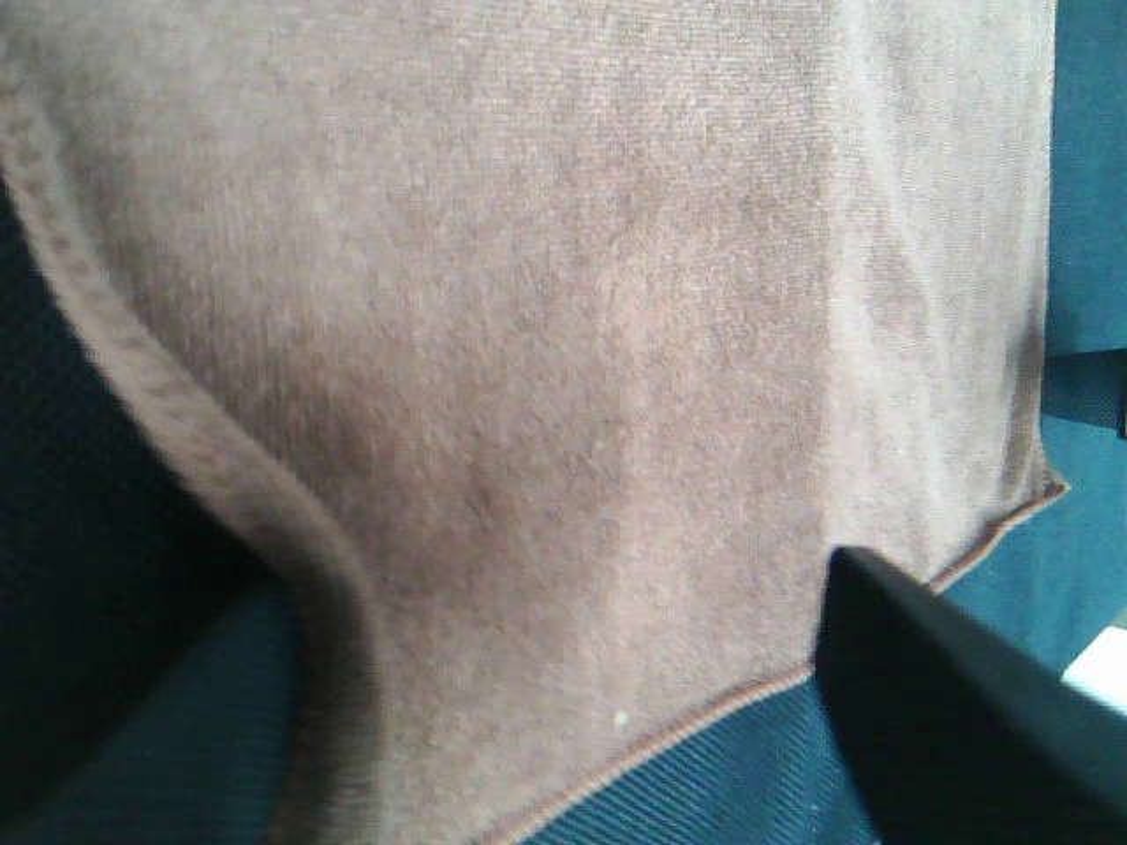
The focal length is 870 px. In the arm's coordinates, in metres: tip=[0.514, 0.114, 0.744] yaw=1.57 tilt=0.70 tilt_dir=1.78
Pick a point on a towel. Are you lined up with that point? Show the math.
Towel: pixel (530, 352)
Spot straight below the gripper: (493, 573)
Gap right in the picture ≈ 0.009 m
Gap up in the picture ≈ 0.033 m
Picture right, in the arm's axes = (cos(yaw), sin(yaw)) = (cos(1.57), sin(1.57)) = (0.001, 1.000)
Picture up, in the arm's axes = (-sin(yaw), cos(yaw)) = (-1.000, 0.001)
Move = gap right × picture right + gap up × picture up = 0.009 × (0.001, 1.000) + 0.033 × (-1.000, 0.001) = (-0.033, 0.009) m
Target = tip + move = (0.514, 0.114) + (-0.033, 0.009) = (0.481, 0.123) m
Length of the move = √((-0.033)² + 0.009²) = 0.034 m
Lined up (within 0.02 m)? 0.034 ≥ 0.02, so no
